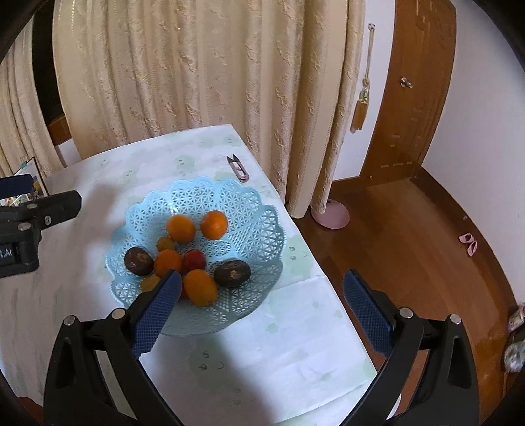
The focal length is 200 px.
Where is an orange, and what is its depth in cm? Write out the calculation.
Pixel: (214, 225)
Opposite edges: (207, 238), (221, 211)
Size in the image = sqrt((221 - 207)^2 + (238 - 211)^2) = 30 px
Actual size: about 3.9 cm
Depth = focal length * actual size / size in the image = 200 * 3.9 / 30 = 26.0 cm
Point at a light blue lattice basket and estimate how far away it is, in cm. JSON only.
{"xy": [254, 238], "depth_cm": 25.2}
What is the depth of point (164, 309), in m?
0.085
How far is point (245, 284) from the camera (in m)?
0.213
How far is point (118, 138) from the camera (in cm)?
55.1
